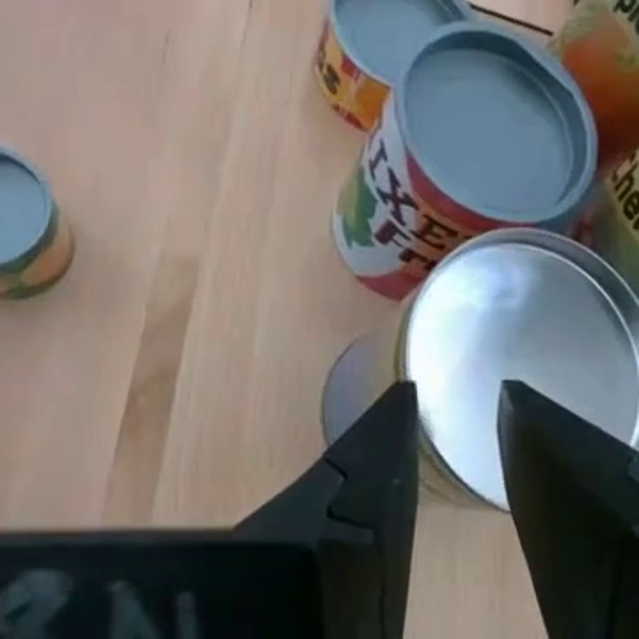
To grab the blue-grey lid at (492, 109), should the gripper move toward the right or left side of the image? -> right
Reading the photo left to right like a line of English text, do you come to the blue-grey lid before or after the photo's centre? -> after
